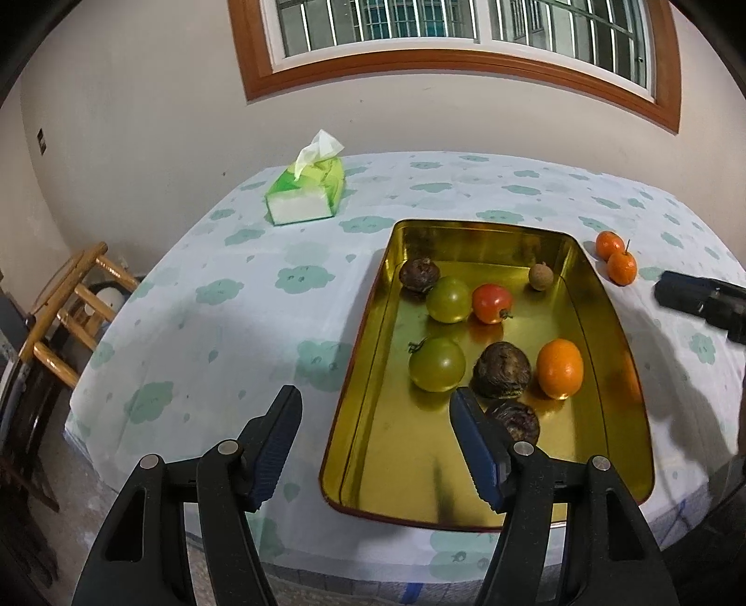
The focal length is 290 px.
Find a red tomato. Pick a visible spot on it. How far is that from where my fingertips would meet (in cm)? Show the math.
Where the fingertips would meet: at (374, 390), depth ≈ 13.1 cm
Red tomato: at (491, 303), depth ≈ 20.5 cm
Ahead = object depth - fingertip depth = 20.5 - 13.1 = 7.4 cm
Right of the fingertips ≈ 8.8 cm
Down from the fingertips ≈ -4.4 cm
Distance = √(ahead² + right² + down²) = √(7.4² + 8.8² + (-4.4)²) = 12.3 cm
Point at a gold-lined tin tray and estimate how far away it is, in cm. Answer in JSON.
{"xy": [373, 448], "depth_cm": 16.4}
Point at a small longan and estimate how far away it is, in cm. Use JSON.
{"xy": [541, 276], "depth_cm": 22.6}
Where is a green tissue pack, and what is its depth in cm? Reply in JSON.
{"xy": [308, 196], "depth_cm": 35.6}
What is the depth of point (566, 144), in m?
0.620
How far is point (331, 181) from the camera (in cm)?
36.9
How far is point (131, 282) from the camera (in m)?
0.559
